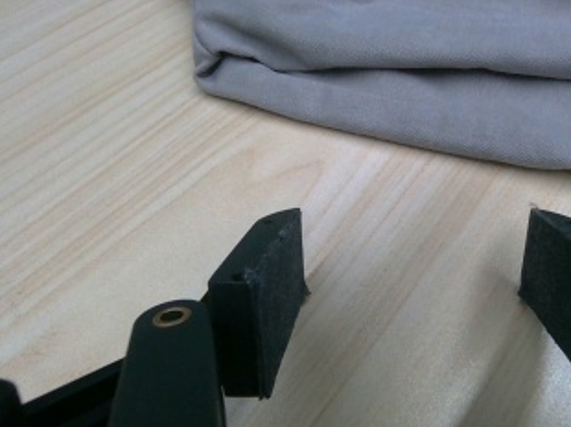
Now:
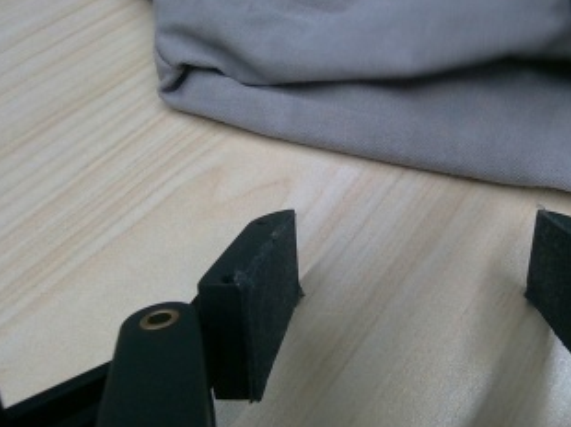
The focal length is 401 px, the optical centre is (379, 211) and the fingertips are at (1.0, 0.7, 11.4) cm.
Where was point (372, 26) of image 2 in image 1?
[403, 16]
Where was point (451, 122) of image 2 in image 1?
[478, 108]
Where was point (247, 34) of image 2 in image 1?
[286, 19]
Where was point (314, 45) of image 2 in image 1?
[353, 30]
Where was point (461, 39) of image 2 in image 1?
[496, 33]
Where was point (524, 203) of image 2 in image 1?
[549, 188]
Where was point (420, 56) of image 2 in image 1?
[458, 45]
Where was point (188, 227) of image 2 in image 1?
[225, 204]
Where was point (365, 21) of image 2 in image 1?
[395, 11]
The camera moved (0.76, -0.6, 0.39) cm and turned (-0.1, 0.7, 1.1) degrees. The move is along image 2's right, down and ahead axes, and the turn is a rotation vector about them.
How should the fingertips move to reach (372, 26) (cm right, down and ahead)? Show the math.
Same point in image 1: (403, 16)
Lens distortion: small
With the camera's turn undone = (403, 16) rotated by (0.1, -0.7, -1.1) degrees = (394, 15)
Parallax in x = 394 − 372 = 22 px
Pixels from centre = 394 − 379 = 15 px
Depth = (focal length × move right − pixels from centre × move ahead) / parallax = (401 × 0.76 − 15 × 0.39) / 22 = (304.76 − 5.85) / 22 = 298.91 / 22 = 13.6 cm
Right of the camera = (x − centre x) × depth / focal length = (372 − 379) × 13.6 / 401 = -0.2 cm
Down from the camera = (y − centre y) × depth / focal length = (26 − 211) × 13.6 / 401 = -6.3 cm
Offset = (right, down, depth) − fingertips = (-0.2, -6.3, 13.6) − (1.0, 0.7, 11.4) = (-1.2, -7.0, 2.2) cm
Between the fingers? no
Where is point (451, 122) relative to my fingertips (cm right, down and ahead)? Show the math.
Same point in image 1: (478, 108)
Lens distortion: small
With the camera's turn undone = (478, 108) rotated by (0.1, -0.7, -1.1) degrees = (471, 106)
Parallax in x = 471 − 451 = 20 px
Pixels from centre = 471 − 379 = 92 px
Depth = (focal length × move right − pixels from centre × move ahead) / parallax = (401 × 0.76 − 92 × 0.39) / 20 = (304.76 − 35.88) / 20 = 268.88 / 20 = 13.4 cm
Right of the camera = (x − centre x) × depth / focal length = (451 − 379) × 13.4 / 401 = 2.4 cm
Down from the camera = (y − centre y) × depth / focal length = (122 − 211) × 13.4 / 401 = -3.0 cm
Offset = (right, down, depth) − fingertips = (2.4, -3.0, 13.4) − (1.0, 0.7, 11.4) = (1.4, -3.7, 2.0) cm
Between the fingers? no
